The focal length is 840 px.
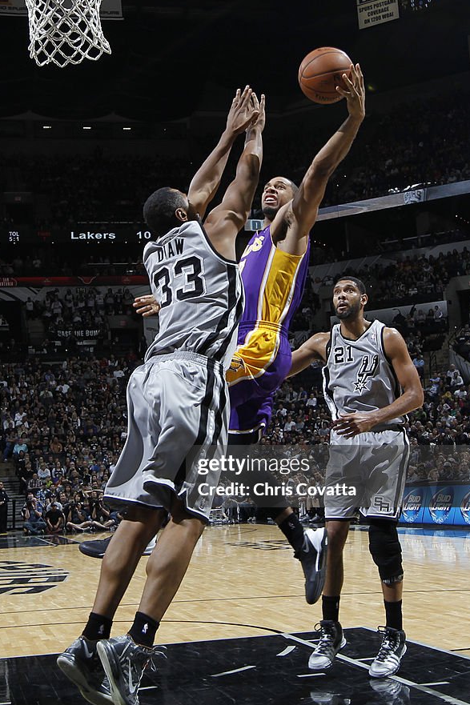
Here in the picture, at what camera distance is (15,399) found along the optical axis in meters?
23.1

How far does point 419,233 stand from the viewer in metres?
29.0

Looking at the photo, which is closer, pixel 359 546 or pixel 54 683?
pixel 54 683

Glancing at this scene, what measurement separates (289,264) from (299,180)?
24109mm

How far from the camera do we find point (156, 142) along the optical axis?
32.1 m

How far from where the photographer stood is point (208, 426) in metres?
3.66

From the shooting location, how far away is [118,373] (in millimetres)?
25576

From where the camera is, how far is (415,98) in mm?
29900

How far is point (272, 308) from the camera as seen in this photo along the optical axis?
4.96 metres

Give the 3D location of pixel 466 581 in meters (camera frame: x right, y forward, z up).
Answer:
(2.57, 9.37, -2.54)

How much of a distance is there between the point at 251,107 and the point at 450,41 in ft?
84.5

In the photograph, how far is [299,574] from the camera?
10883mm

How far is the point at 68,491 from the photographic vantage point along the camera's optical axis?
1926 centimetres

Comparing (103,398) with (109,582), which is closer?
(109,582)

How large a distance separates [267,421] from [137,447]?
146 cm

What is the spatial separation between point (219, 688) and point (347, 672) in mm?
846

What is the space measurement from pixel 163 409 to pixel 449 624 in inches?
171

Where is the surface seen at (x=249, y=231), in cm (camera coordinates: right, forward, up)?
(50, 2936, 422)

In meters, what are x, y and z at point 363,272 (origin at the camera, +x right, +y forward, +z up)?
(4.30, 28.22, 2.69)

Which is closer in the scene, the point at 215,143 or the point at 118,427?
the point at 118,427

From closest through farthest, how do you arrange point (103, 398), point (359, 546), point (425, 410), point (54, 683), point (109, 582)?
point (109, 582), point (54, 683), point (359, 546), point (425, 410), point (103, 398)

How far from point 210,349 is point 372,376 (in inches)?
76.7

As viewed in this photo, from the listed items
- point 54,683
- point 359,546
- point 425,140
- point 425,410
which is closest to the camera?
point 54,683
